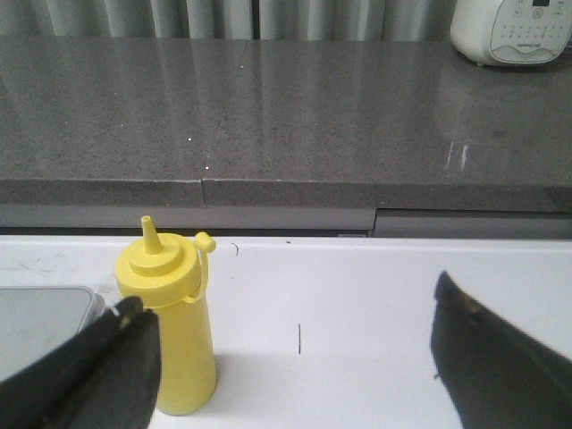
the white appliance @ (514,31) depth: 32.4 inches.
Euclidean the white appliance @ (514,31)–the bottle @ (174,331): 32.3 inches.
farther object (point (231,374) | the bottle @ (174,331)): Point (231,374).
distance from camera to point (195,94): 30.6 inches.
